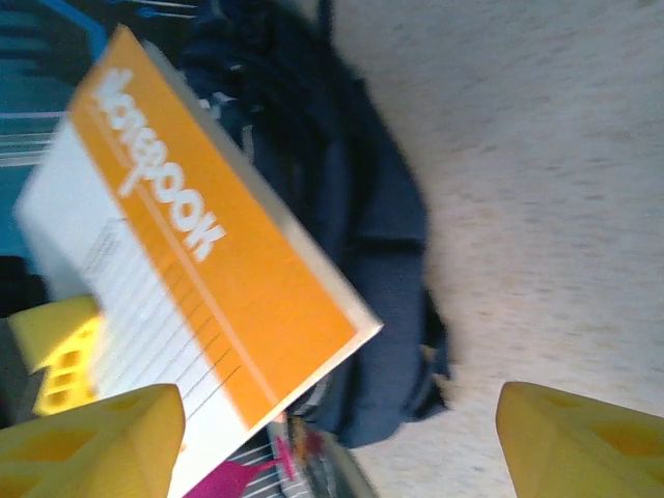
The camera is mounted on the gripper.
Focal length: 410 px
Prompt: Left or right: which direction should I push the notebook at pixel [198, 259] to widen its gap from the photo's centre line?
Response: left

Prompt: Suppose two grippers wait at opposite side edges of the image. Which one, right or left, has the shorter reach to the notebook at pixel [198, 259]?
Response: left

